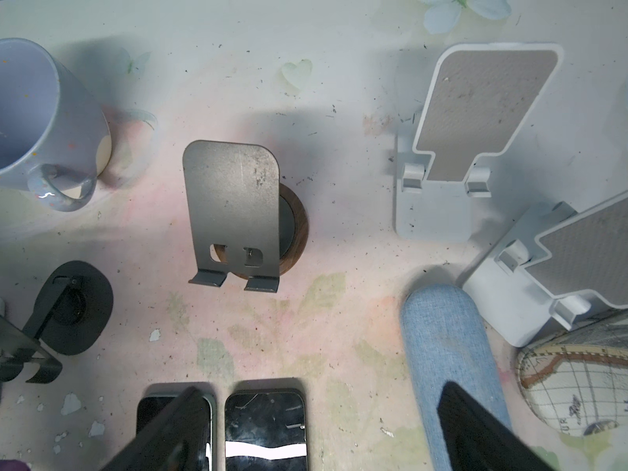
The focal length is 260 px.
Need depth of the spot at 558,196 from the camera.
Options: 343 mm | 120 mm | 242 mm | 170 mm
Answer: 242 mm
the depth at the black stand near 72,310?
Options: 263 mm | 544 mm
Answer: 263 mm
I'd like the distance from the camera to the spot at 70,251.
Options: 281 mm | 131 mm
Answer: 281 mm
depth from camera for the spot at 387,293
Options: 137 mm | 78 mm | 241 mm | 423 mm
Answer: 241 mm
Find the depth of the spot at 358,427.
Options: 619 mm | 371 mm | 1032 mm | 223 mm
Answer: 223 mm
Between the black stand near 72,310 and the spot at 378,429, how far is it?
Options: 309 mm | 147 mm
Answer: 309 mm
